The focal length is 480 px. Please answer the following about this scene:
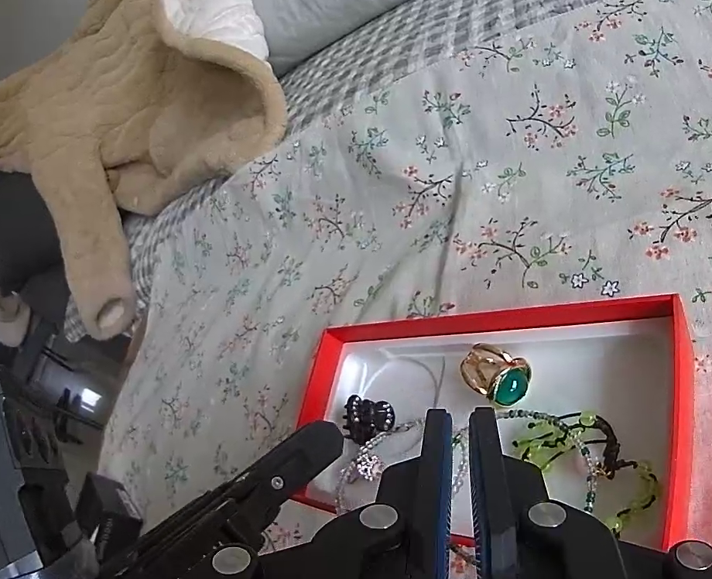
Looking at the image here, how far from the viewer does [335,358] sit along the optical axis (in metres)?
0.255

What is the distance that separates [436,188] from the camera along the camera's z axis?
0.360m

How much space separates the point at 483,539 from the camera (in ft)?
0.239

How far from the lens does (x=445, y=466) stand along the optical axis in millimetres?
94

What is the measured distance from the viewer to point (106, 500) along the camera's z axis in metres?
0.422

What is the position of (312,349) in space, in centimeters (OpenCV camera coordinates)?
(-3.3, 4.4, 35.3)

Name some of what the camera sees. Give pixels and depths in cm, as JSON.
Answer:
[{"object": "box", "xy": [681, 415], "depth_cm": 11.9}]

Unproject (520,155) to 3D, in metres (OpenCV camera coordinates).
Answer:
(0.115, -0.098, 0.320)

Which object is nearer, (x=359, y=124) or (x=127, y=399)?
(x=359, y=124)

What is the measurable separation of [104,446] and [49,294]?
35.45 inches

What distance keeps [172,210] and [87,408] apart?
1834 millimetres

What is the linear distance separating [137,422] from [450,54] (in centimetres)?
51.3

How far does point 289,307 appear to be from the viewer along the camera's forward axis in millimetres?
414

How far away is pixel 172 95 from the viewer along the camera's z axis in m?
0.832

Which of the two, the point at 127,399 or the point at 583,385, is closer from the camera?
the point at 583,385

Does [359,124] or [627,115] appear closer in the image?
[627,115]

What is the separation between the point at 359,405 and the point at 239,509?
10.0 centimetres

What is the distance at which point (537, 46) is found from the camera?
0.314m
